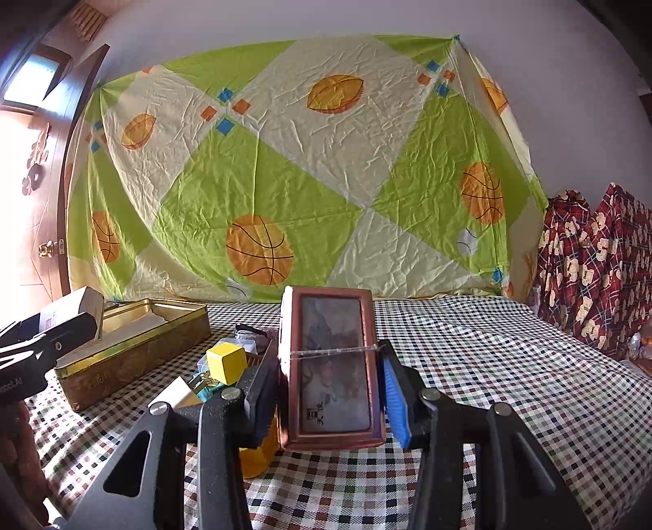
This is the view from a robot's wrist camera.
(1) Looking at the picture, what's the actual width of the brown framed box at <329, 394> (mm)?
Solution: roughly 39 millimeters
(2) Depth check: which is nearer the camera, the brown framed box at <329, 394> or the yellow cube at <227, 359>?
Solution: The brown framed box.
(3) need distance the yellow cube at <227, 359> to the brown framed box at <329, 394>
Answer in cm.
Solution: Looks like 13.8 centimeters.
